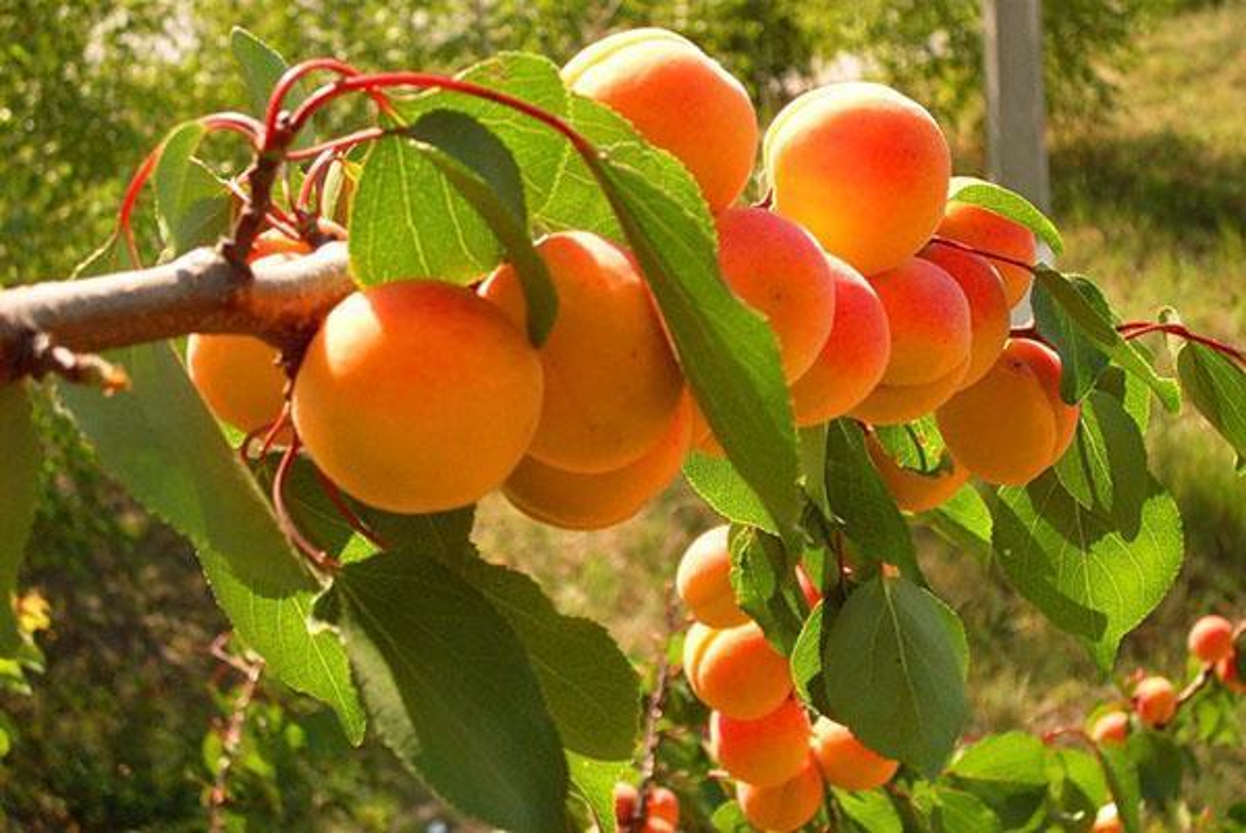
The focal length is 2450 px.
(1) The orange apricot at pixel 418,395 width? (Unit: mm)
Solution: Around 44 mm.
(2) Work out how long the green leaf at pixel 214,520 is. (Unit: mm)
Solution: Around 83 mm.
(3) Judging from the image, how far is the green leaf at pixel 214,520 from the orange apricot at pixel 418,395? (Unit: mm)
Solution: Around 46 mm.
